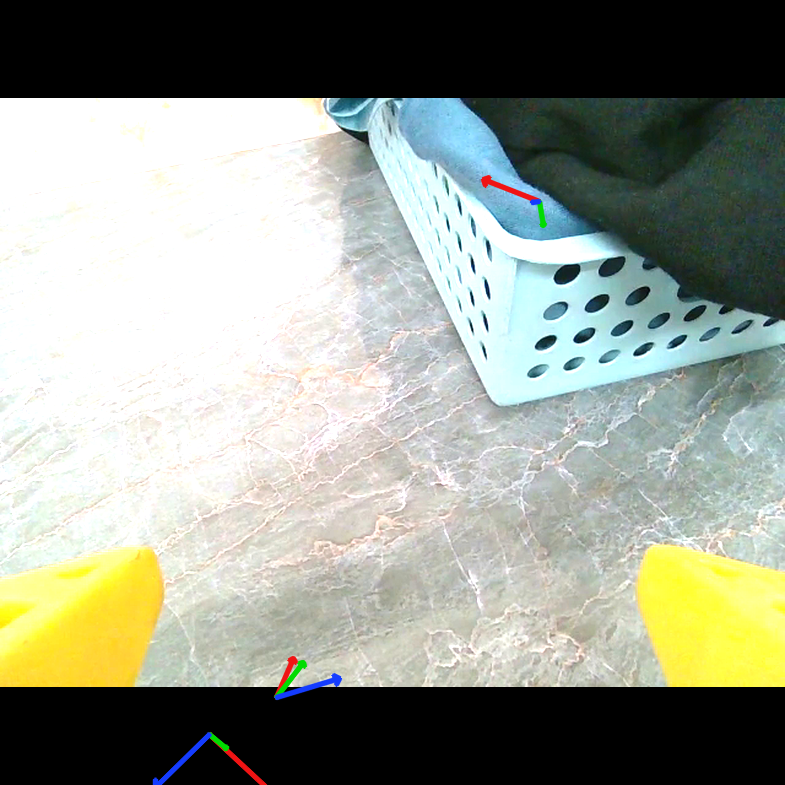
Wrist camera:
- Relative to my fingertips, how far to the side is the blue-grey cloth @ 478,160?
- 2.3 cm to the right.
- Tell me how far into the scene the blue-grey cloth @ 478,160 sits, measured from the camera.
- Approx. 13.6 cm.
